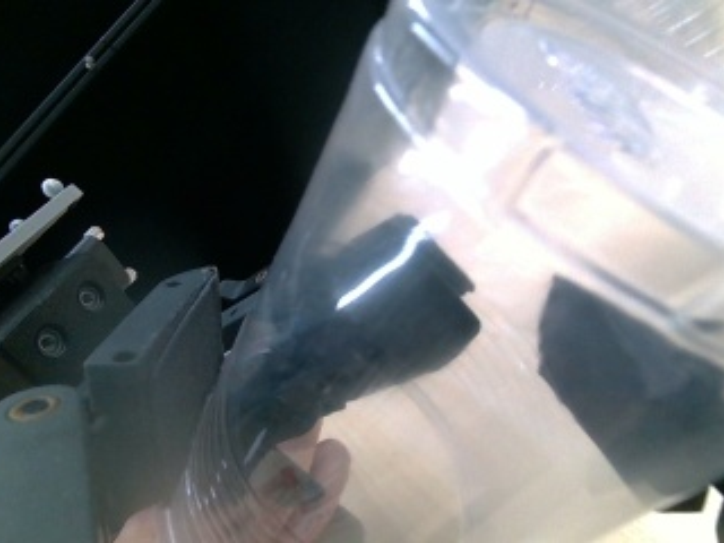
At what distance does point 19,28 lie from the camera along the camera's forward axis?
1.01m

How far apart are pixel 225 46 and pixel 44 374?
1284 mm

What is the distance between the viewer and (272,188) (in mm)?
1353

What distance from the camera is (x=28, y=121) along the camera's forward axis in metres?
1.04

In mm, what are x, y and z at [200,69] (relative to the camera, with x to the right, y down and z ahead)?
(-410, -513, 1222)

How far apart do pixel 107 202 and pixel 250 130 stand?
40.7cm

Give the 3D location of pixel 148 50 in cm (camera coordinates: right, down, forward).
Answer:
(-51.5, -53.2, 115.4)

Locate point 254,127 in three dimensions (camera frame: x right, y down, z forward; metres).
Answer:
(-0.290, -0.387, 1.309)

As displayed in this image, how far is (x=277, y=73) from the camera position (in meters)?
1.31

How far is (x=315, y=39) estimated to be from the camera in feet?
4.40

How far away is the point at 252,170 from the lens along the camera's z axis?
1.32 metres

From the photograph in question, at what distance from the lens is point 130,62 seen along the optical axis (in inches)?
44.84

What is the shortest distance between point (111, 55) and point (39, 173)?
321 millimetres

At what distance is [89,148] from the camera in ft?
3.68

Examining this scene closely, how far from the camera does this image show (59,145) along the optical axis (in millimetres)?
1084
